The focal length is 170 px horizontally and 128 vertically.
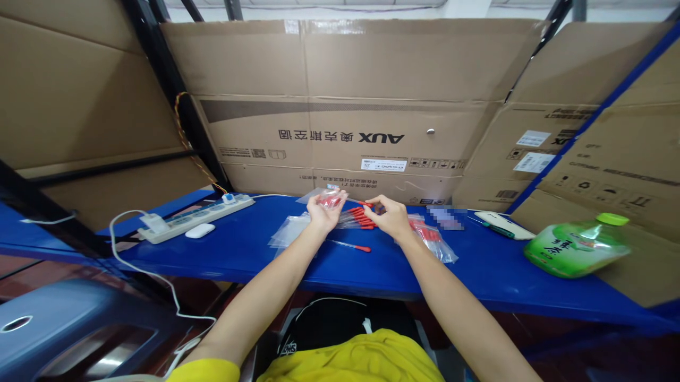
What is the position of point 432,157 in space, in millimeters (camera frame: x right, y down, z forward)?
(278, -150, 538)

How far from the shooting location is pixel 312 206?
1.416ft

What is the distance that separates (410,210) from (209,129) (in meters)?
0.828

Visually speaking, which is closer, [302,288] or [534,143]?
[302,288]

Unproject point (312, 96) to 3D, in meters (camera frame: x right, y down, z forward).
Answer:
(-0.087, -0.343, 0.458)

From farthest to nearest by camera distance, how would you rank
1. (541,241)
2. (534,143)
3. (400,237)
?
(534,143) > (541,241) > (400,237)

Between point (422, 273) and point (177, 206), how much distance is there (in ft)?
2.508

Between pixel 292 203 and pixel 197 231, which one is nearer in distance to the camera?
pixel 197 231

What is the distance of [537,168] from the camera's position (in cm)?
54.7

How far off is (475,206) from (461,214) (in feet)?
0.351

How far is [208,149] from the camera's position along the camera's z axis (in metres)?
0.599

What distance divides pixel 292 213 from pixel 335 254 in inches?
12.92

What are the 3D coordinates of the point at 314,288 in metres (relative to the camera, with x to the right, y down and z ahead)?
(-0.081, 0.338, 0.451)

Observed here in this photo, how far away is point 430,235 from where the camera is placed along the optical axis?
18.56 inches

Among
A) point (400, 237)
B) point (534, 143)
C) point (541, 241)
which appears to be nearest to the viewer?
point (400, 237)

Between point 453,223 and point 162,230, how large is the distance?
0.834 metres

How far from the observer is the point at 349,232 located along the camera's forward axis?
50.7 centimetres

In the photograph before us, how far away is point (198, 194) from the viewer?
634 millimetres

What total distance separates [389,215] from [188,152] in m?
0.690

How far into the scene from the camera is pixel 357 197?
0.676 m

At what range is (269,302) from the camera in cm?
27.3

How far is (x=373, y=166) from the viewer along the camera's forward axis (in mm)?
570
